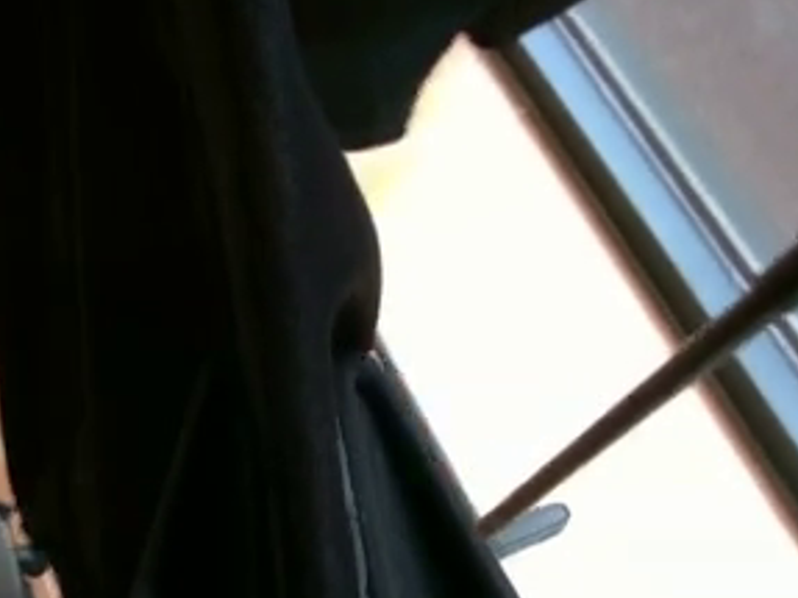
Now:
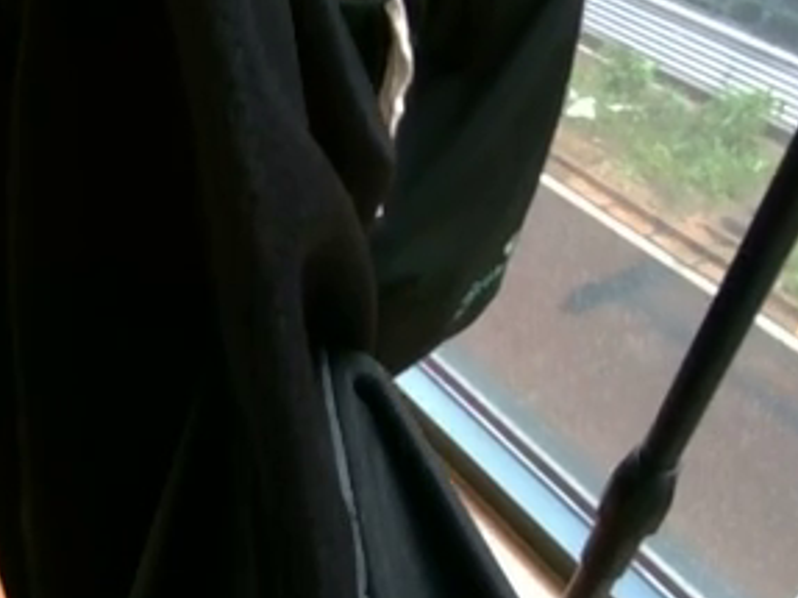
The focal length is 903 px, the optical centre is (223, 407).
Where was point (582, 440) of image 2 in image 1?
[716, 127]
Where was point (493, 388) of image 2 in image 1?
[625, 47]
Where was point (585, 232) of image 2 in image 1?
out of view
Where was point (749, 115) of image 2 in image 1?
out of view
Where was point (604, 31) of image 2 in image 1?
out of view
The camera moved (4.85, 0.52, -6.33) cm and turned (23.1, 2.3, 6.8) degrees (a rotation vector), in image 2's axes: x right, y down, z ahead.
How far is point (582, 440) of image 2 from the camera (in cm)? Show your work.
Same point in image 1: (716, 127)
Lens distortion: small
Corrected for the turn = (716, 127) rotated by (-23.1, -2.3, -6.8) degrees = (633, 451)
Parallax in x = 633 - 582 = 51 px
Pixels from centre = 633 - 223 = 410 px
Depth = (focal length · move right - pixels from centre · move ahead) / parallax = (903 · 4.85 - 410 · (-6.33)) / 51 = (4379.55 - (-2595.3)) / 51 = 6974.85 / 51 = 136.8 cm
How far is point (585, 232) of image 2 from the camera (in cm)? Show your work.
Same point in image 1: out of view, so can't triangulate
Estimated depth ≈ 119.5 cm
